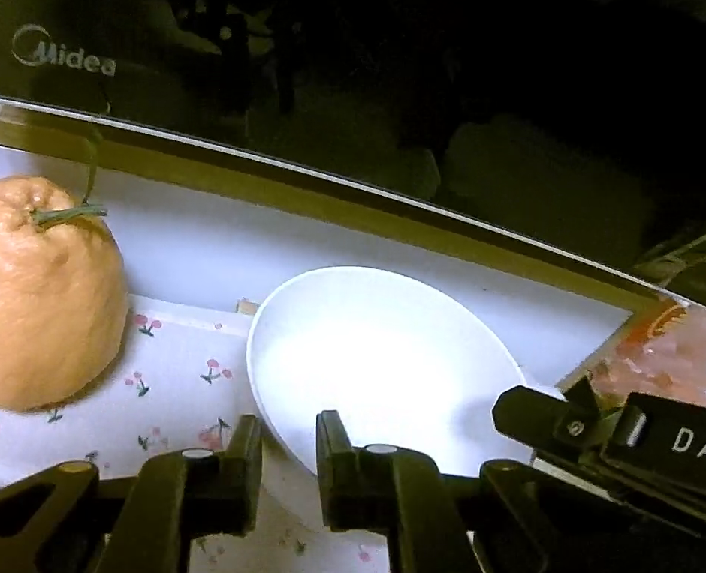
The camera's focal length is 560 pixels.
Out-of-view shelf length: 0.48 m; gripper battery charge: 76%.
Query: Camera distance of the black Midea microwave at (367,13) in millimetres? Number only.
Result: 175
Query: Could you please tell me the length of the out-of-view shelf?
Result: 0.48 m
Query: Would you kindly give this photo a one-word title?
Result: Kitchen
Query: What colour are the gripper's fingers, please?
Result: Black
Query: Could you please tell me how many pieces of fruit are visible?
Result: One
